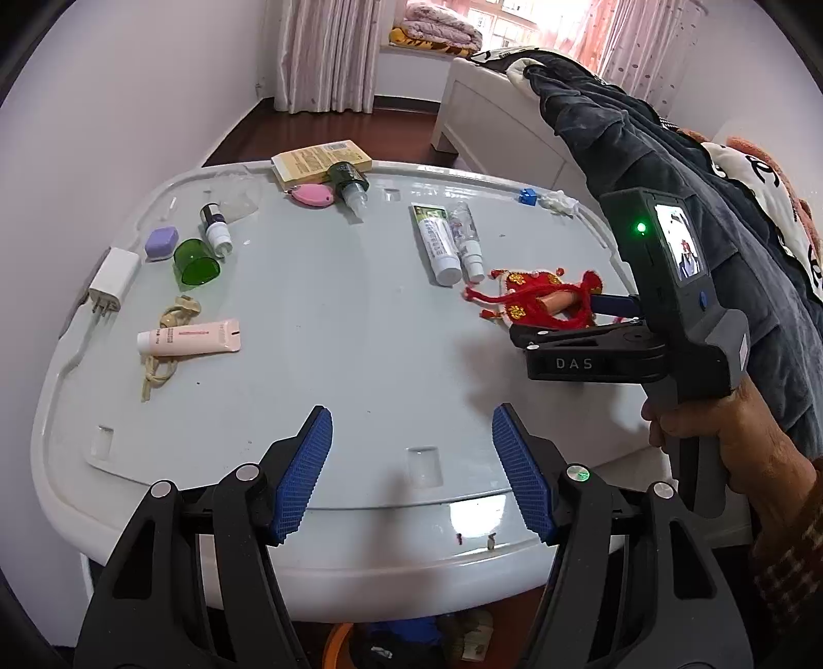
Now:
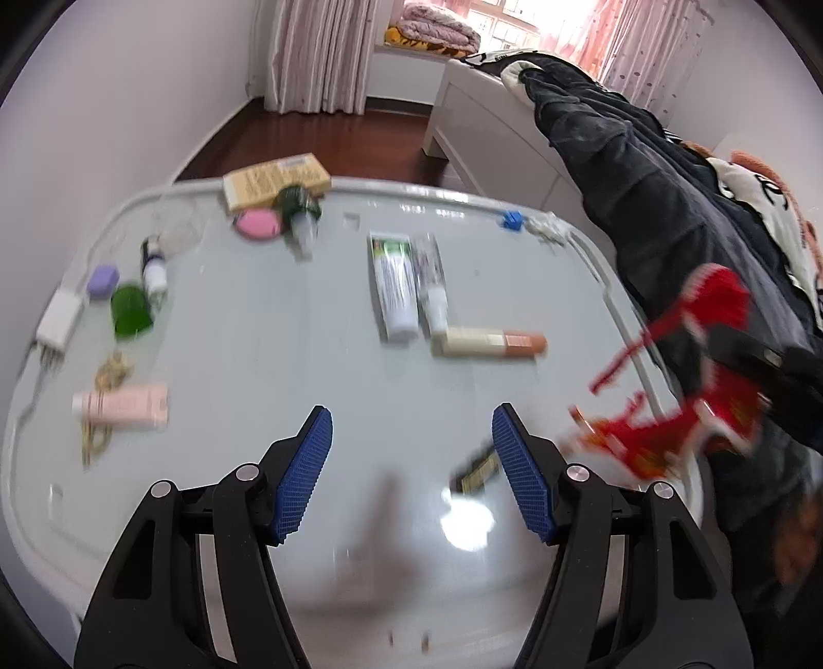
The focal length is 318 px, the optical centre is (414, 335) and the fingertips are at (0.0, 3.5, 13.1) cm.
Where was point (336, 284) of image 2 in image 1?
[387, 241]
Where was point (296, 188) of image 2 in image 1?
[345, 165]
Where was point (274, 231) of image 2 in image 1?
[328, 199]
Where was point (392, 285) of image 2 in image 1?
[437, 239]
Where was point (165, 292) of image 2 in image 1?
[230, 247]
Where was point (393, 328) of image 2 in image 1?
[441, 270]
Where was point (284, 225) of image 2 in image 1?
[336, 194]
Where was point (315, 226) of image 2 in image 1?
[364, 195]
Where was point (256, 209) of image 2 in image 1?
[309, 182]
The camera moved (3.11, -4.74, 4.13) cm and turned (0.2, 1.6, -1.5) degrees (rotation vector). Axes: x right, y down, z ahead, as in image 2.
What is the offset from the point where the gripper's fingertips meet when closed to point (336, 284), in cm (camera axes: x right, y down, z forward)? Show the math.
In image 1: (387, 241)
Lens distortion: small
Corrected for the turn = (387, 241) rotated by (-0.2, -1.6, 1.5) degrees = (381, 241)
Shift in x = 381 - 336 = 45 px
Pixels from centre = 381 - 414 = -33 px
Depth = (focal length * move right - pixels from centre * move ahead) / shift = (318 * 3.11 - (-33) * 4.13) / 45 = (988.98 - (-136.29)) / 45 = 1125.27 / 45 = 25.0 cm
Right of the camera ≈ -6.3 cm
Down from the camera ≈ -4.1 cm
From the fingertips = (right, down, depth) - fingertips = (-6.3, -4.1, 25.0) - (0.0, 3.5, 13.1) = (-6.3, -7.6, 11.9) cm
Would the fingertips close on that exact spot? no
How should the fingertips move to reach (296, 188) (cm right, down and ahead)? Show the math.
In image 1: (345, 165)
Lens distortion: too large to triangulate
Estimated depth ≈ 26.0 cm
Right of the camera ≈ -11.0 cm
Down from the camera ≈ -13.7 cm
From the fingertips = (right, down, depth) - fingertips = (-11.0, -13.7, 26.0) - (0.0, 3.5, 13.1) = (-11.0, -17.2, 12.9) cm
Would the fingertips close on that exact spot? no
